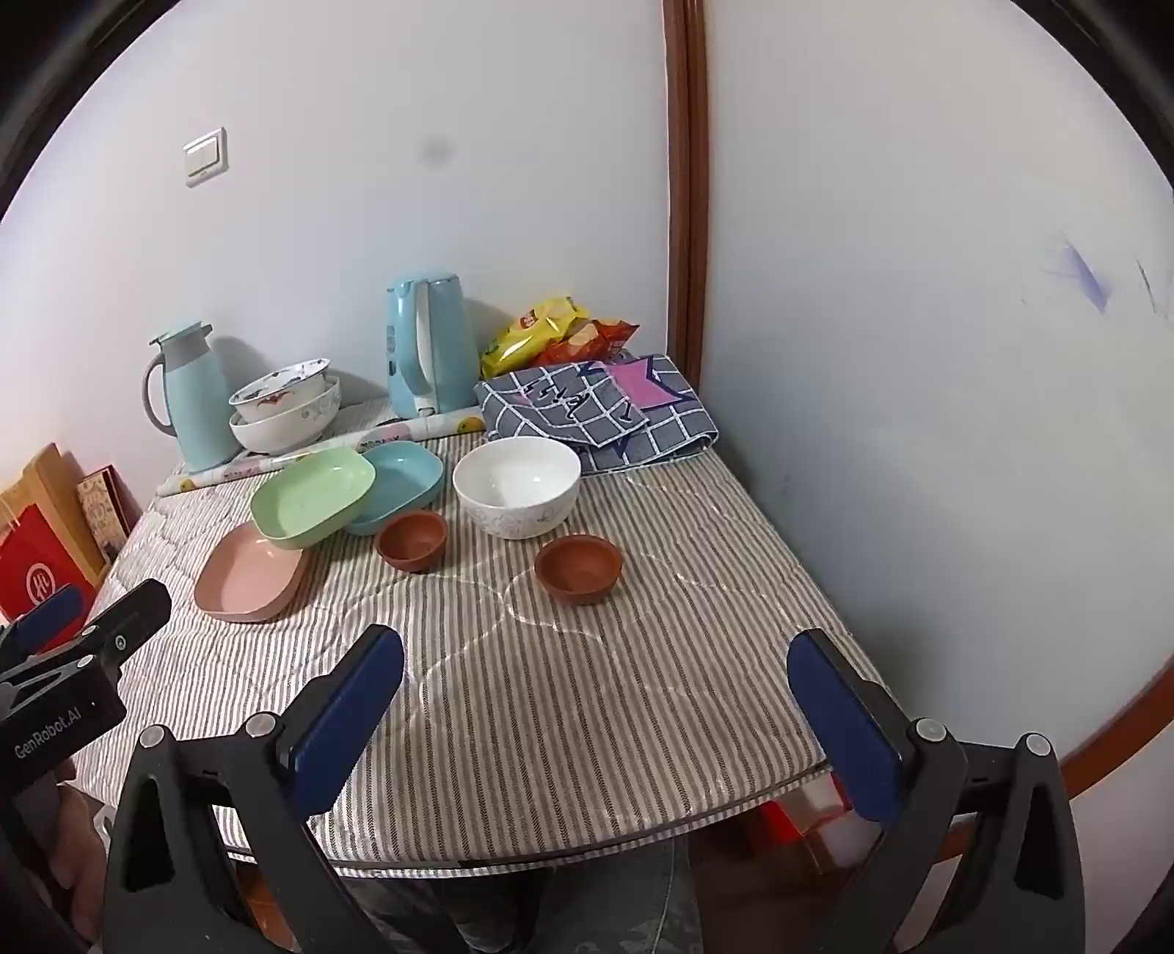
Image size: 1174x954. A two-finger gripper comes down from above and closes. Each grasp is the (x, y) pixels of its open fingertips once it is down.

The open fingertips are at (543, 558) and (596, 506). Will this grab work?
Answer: No

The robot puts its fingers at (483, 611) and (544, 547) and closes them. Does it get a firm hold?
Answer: No

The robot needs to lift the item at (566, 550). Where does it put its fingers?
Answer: [[528, 582], [631, 578]]

